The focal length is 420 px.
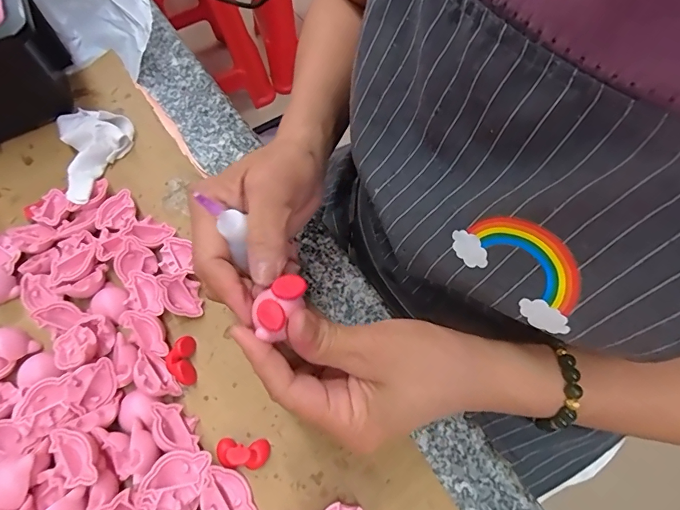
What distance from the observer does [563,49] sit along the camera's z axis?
16.4cm

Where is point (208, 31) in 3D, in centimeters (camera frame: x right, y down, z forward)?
(-52.6, -88.9, 162.9)

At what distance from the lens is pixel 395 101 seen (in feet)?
0.786

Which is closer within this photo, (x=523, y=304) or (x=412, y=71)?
(x=523, y=304)

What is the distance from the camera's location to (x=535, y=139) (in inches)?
7.34

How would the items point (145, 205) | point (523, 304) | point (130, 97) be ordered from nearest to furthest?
point (523, 304) < point (145, 205) < point (130, 97)

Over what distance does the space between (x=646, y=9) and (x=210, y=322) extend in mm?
273

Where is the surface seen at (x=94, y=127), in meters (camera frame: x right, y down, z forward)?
(-0.210, -0.109, 0.344)

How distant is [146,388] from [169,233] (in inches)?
4.77

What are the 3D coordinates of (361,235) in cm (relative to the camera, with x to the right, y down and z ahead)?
(1.9, -1.8, 39.0)

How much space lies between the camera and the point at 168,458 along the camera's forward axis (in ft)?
0.751

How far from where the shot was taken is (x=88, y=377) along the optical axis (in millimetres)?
246

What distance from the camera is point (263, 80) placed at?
1.438 m

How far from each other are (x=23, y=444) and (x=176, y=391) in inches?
3.92

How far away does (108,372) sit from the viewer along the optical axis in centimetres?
25.4

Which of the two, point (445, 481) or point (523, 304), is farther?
point (445, 481)

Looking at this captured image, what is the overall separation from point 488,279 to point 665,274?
6.8cm

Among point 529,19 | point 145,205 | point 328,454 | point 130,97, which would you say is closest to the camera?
point 529,19

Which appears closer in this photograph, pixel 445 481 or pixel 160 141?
pixel 445 481

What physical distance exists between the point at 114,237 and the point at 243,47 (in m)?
1.181

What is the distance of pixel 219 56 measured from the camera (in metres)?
1.706

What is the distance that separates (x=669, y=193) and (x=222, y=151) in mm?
312

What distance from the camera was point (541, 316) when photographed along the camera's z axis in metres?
0.199
